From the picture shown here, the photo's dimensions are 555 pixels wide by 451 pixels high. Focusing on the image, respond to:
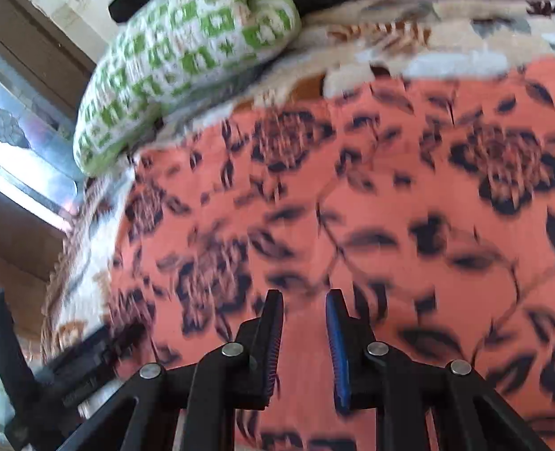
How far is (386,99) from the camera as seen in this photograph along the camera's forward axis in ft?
0.624

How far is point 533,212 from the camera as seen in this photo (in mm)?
103

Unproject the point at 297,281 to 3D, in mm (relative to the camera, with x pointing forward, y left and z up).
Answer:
(154, -11, -32)

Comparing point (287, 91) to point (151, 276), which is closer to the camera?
point (151, 276)

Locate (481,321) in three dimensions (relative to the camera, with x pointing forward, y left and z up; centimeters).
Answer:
(9.6, -9.5, -4.6)

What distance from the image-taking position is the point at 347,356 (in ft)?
0.249

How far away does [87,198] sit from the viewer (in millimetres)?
544

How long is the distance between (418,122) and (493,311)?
14.1 cm

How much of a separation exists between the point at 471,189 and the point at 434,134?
0.055 m

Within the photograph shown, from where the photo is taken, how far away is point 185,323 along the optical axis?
176 millimetres

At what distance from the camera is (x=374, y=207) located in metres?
0.150

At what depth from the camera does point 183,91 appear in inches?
13.59

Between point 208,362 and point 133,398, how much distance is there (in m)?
0.026

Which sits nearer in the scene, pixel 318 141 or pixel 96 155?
pixel 318 141

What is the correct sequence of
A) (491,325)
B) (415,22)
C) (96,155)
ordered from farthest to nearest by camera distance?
(96,155)
(415,22)
(491,325)

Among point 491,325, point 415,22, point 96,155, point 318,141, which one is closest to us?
point 491,325

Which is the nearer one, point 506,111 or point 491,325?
point 491,325

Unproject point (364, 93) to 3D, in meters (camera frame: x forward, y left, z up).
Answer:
(0.202, -0.071, 0.111)

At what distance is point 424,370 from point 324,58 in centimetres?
34.7

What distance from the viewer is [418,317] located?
0.375ft

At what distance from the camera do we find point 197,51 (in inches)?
11.45

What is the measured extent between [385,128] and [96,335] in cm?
34.1

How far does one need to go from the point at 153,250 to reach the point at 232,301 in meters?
0.119
